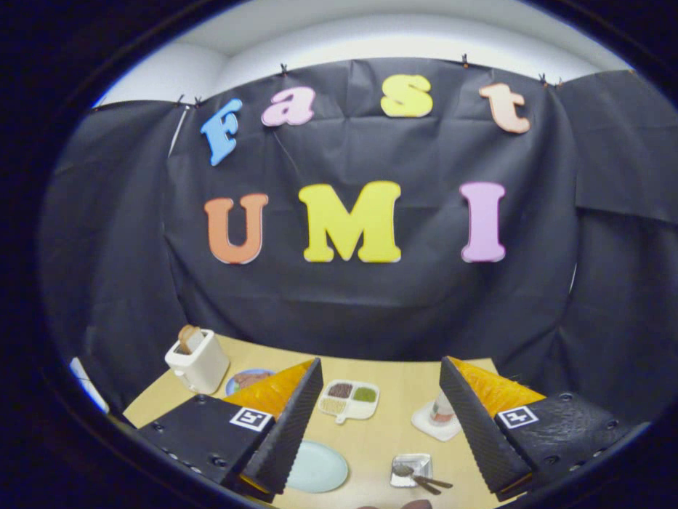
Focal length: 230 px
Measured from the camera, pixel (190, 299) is 102.1 cm away.
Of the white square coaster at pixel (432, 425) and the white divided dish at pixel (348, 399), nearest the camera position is the white square coaster.
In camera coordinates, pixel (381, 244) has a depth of 76.4 cm.
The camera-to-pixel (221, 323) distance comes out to 100.1 cm.
